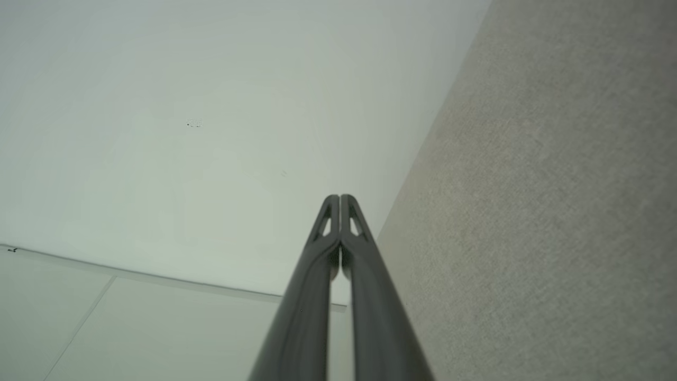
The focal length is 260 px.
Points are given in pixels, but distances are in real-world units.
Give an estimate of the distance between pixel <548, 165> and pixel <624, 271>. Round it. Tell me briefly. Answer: Estimated: 8cm.
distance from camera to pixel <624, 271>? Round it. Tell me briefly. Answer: Close to 12cm.
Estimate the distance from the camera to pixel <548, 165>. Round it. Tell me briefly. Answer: I'd say 17cm.
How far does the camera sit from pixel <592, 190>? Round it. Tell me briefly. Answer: I'd estimate 14cm.
